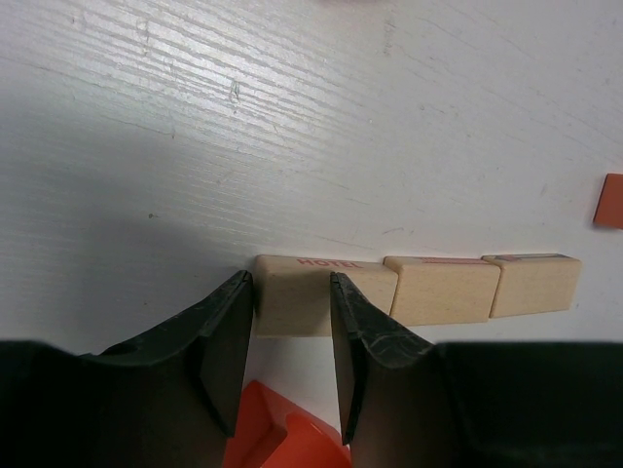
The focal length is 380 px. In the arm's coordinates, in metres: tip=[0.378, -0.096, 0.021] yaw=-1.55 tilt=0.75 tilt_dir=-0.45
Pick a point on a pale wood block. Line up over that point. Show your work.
Pale wood block: pixel (293, 306)
Going straight down, the gripper lands at: (290, 280)
Offset right in the picture ~ 0.000 m
Offset up in the picture ~ -0.009 m
Picture right, in the arm's axes = (cos(yaw), sin(yaw)) = (cos(-1.55), sin(-1.55)) = (0.021, -1.000)
Picture up, in the arm's axes = (-sin(yaw), cos(yaw)) = (1.000, 0.021)
Move = offset right * picture right + offset up * picture up = 0.000 * (0.021, -1.000) + (-0.009) * (1.000, 0.021) = (-0.009, 0.000) m
Goal = tip + move = (0.378, -0.096) + (-0.009, 0.000) = (0.369, -0.096) m
Length of the move = sqrt((-0.009)**2 + 0.000**2) = 0.009 m
Lined up before moving (within 0.02 m)? 0.009 < 0.02, so yes
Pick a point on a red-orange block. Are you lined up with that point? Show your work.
Red-orange block: pixel (608, 214)
Going straight down, the gripper lands at: (290, 280)
Offset right in the picture ~ 0.191 m
Offset up in the picture ~ 0.014 m
Picture right, in the arm's axes = (cos(yaw), sin(yaw)) = (cos(-1.55), sin(-1.55)) = (0.021, -1.000)
Picture up, in the arm's axes = (-sin(yaw), cos(yaw)) = (1.000, 0.021)
Move = offset right * picture right + offset up * picture up = 0.191 * (0.021, -1.000) + 0.014 * (1.000, 0.021) = (0.018, -0.191) m
Goal = tip + move = (0.378, -0.096) + (0.018, -0.191) = (0.396, -0.287) m
Length of the move = sqrt(0.018**2 + (-0.191)**2) = 0.192 m
Lined up (within 0.02 m)? 0.192 >= 0.02, so no
